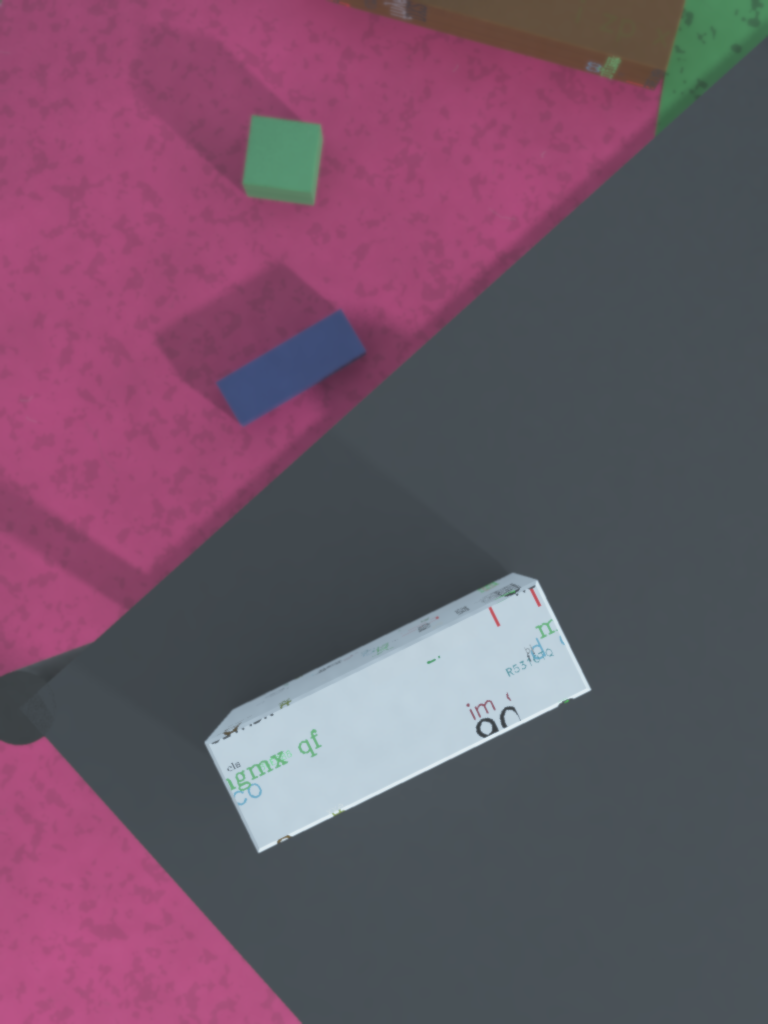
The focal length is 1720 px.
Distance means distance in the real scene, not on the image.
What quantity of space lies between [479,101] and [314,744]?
55.3 centimetres

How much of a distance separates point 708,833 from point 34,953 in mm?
501

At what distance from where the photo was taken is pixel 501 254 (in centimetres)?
86.9

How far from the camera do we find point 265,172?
835 millimetres

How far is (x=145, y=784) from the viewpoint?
0.460m

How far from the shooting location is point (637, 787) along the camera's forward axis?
1.509 feet

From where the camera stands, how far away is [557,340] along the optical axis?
46.1 cm

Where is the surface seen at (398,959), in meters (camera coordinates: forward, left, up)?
(0.459, -0.004, -0.119)

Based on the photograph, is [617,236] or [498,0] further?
[498,0]

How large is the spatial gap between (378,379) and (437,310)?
0.046 m

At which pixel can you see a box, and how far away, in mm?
[394, 708], 386 mm

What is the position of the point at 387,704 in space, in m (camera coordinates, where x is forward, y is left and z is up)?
(0.386, -0.001, -0.043)

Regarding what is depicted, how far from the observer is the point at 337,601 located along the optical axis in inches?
18.13

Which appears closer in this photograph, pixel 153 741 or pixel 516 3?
pixel 153 741

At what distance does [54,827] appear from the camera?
0.865 m

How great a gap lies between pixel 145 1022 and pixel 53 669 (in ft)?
1.434

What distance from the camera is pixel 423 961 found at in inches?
18.08
